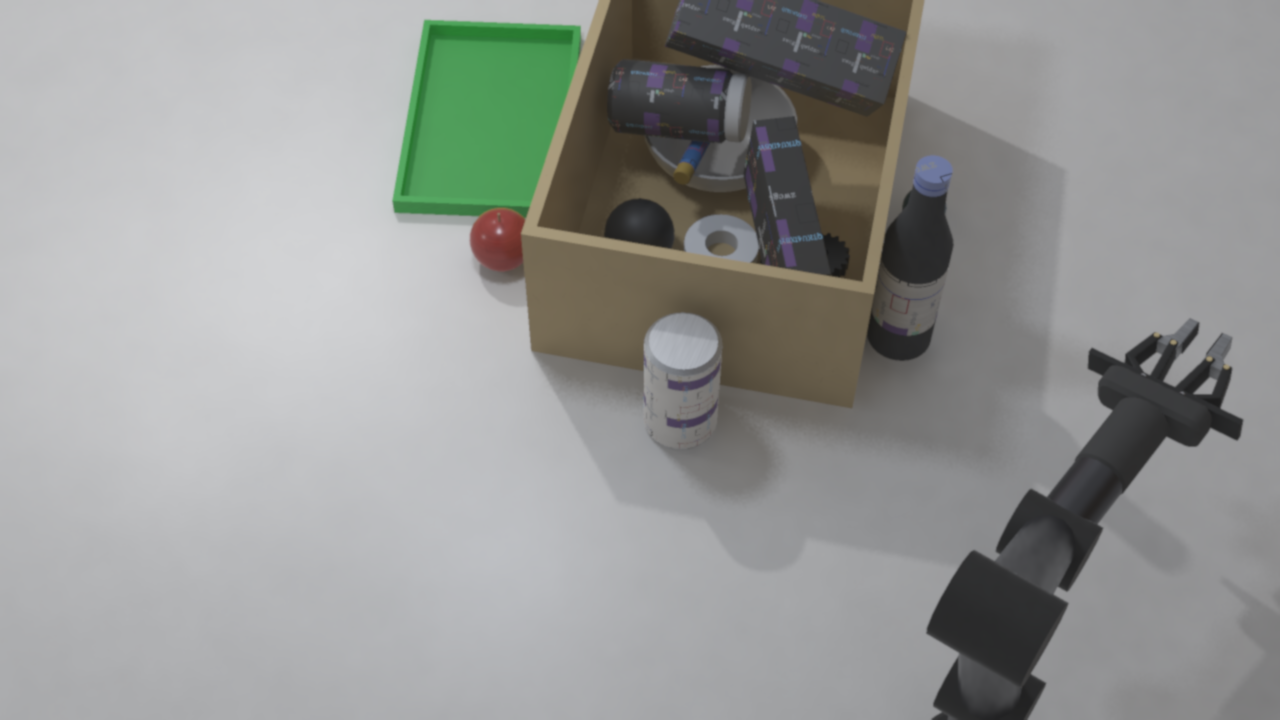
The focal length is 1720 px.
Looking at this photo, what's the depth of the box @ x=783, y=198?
5.0 ft from the camera.

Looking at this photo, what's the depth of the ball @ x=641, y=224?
5.2 ft from the camera.

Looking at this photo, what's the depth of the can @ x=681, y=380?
4.7 ft from the camera.

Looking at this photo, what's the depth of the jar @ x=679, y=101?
5.3 ft from the camera.

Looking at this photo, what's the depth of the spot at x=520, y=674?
4.6 ft from the camera.

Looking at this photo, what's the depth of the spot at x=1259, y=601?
4.7 ft from the camera.

